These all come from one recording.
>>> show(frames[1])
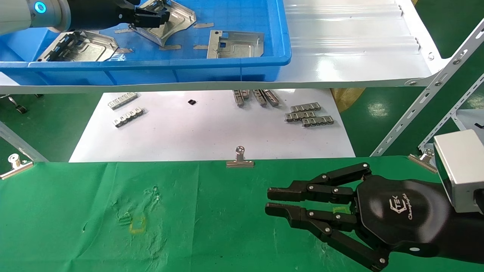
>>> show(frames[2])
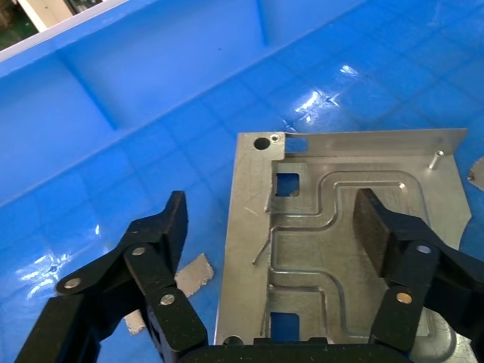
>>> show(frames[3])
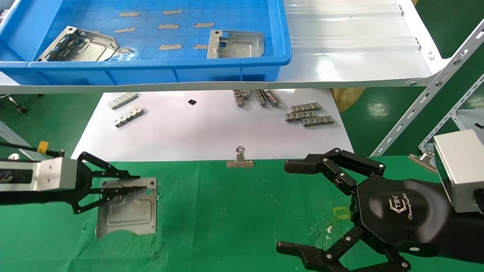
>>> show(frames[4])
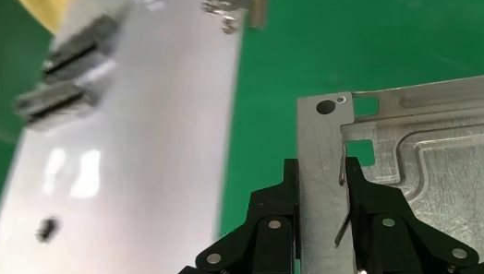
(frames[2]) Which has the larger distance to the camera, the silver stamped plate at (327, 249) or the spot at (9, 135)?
The spot at (9, 135) lies farther out.
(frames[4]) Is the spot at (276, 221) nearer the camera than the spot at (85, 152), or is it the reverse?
The spot at (276, 221) sits closer.
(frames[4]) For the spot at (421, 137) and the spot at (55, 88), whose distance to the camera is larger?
The spot at (55, 88).
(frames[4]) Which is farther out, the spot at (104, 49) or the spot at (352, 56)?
The more distant is the spot at (104, 49).
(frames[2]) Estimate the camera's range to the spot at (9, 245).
Close to 22.2 centimeters.
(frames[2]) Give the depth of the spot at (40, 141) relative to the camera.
Estimated at 22.6 centimeters.
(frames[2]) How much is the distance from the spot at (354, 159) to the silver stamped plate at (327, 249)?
Just about 6.1 centimeters.
